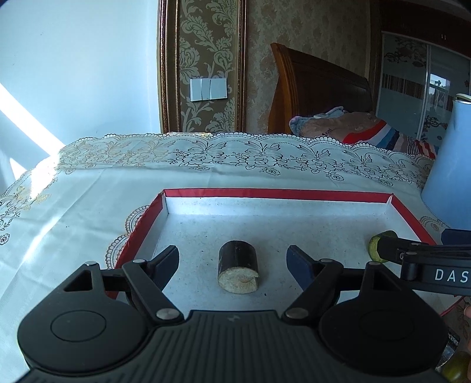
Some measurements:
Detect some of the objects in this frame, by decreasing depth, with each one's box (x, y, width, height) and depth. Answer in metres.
1. striped blanket: [342, 120, 96, 39]; 1.297 m
2. wooden headboard: [268, 43, 105, 91]; 1.113 m
3. white wall switch: [210, 78, 17, 22]; 0.825 m
4. white wall switch: [201, 78, 10, 22]; 0.779 m
5. white wall switch: [190, 79, 12, 22]; 0.758 m
6. white lace tablecloth: [0, 133, 446, 249]; 0.275 m
7. white red-rimmed tray: [116, 189, 344, 127]; 0.248 m
8. green round fruit: [368, 230, 30, 33]; 0.196 m
9. black cylindrical object: [218, 240, 41, 54]; 0.160 m

